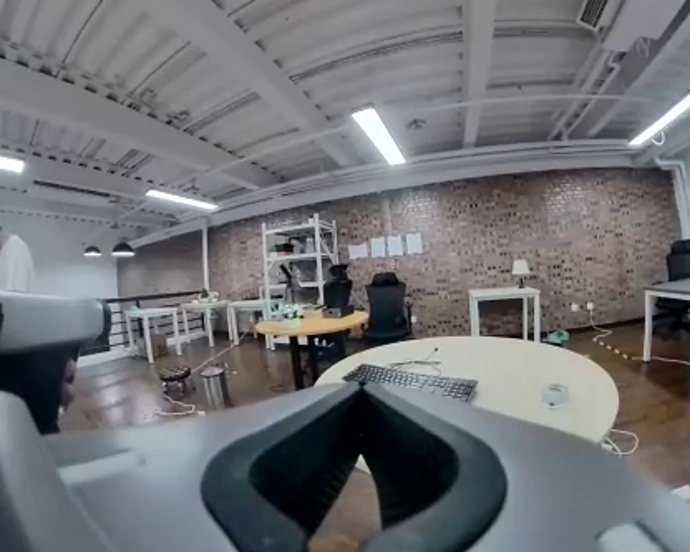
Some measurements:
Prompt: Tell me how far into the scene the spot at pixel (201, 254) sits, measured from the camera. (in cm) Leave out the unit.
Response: 516.8

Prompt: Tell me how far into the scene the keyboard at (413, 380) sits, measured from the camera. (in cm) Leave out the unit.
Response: 74.1

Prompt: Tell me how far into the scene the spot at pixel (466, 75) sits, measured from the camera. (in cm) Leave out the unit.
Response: 160.9

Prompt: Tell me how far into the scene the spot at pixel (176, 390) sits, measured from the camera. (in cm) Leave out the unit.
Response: 227.7

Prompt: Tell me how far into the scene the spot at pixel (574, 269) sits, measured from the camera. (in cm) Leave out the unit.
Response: 259.8

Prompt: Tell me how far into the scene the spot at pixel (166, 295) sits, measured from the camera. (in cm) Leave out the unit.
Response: 423.1

